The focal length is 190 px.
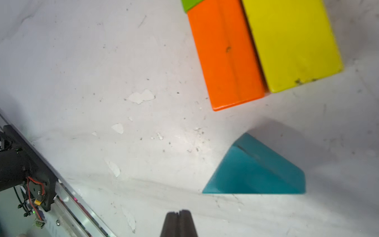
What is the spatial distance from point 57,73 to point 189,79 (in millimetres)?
211

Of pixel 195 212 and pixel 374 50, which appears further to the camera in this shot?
pixel 195 212

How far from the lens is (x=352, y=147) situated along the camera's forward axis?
111 mm

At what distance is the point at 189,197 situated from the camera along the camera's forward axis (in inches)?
6.62

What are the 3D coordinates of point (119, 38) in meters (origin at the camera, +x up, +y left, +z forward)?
(0.075, 0.072, 0.184)

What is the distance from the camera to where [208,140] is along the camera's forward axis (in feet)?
0.496

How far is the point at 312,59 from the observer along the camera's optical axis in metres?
0.088

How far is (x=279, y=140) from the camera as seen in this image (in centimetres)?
12.7

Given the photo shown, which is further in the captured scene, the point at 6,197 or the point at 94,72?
the point at 6,197

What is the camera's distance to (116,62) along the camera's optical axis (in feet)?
0.625

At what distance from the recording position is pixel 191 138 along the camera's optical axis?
159 mm

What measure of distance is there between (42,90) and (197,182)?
0.924 feet

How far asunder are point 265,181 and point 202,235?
0.094m

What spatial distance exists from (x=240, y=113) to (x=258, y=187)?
49mm

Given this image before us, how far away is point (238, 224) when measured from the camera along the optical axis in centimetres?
14.9

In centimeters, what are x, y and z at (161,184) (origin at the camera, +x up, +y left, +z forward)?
(-5.9, 2.7, 18.2)

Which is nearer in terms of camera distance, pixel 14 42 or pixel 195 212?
pixel 195 212
